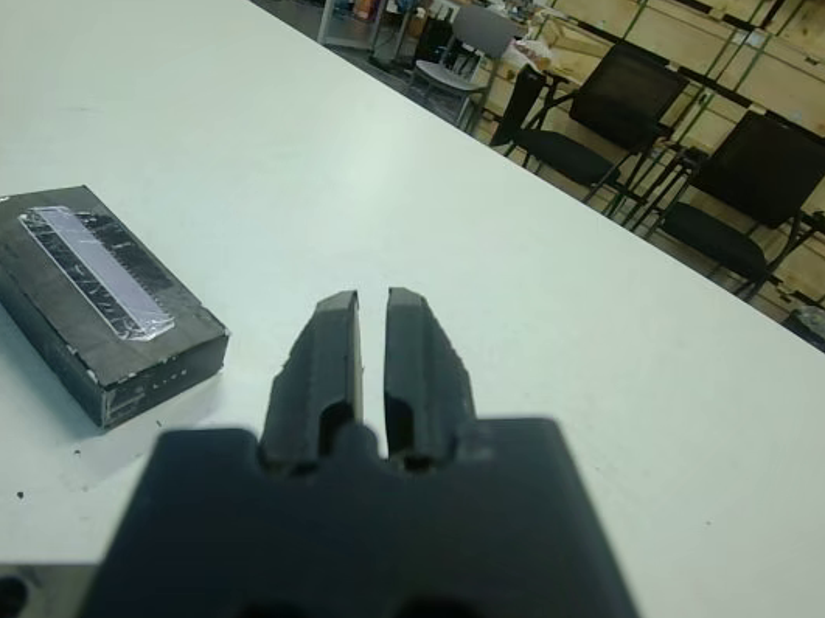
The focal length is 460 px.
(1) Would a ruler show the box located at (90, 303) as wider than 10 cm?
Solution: No
